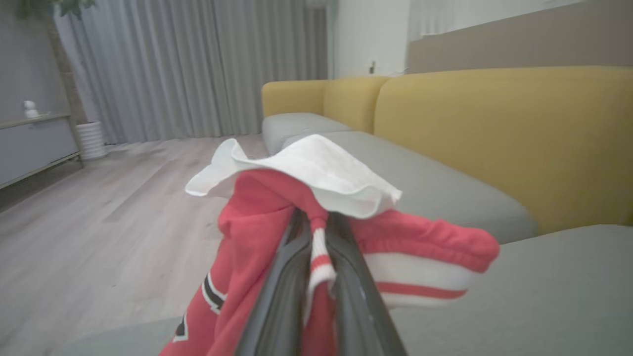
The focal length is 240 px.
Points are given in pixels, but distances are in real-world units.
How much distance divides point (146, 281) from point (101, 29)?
3.37m

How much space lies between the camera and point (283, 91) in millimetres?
2566

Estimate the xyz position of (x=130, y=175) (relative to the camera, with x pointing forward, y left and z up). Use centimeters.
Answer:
(193.0, 151.2, 11.1)

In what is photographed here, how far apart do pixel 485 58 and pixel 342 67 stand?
195.8 centimetres

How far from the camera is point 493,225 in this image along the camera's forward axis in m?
0.57

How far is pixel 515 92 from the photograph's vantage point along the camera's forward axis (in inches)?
27.01

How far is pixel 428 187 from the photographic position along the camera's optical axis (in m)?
0.67

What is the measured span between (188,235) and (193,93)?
2.62 m

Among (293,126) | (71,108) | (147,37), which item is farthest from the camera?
(147,37)

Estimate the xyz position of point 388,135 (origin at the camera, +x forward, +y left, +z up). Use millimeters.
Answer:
(1405, -418, 309)

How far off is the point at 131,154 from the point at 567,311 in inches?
129.65

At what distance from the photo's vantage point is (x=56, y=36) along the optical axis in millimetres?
2032

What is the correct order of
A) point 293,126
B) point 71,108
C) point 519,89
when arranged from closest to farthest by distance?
point 519,89 → point 293,126 → point 71,108

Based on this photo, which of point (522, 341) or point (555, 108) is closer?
point (522, 341)

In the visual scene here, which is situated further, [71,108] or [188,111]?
[188,111]

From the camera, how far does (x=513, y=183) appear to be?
27.70 inches

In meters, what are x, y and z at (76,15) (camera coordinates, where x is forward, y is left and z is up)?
(1.990, 2.136, 1.551)

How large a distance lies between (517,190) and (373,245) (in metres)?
0.83

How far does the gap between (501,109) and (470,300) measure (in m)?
0.68

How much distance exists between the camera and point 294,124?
1.77 m

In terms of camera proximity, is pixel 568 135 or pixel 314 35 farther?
pixel 314 35

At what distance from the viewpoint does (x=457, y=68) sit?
1.25 metres

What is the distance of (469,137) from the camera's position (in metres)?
0.84
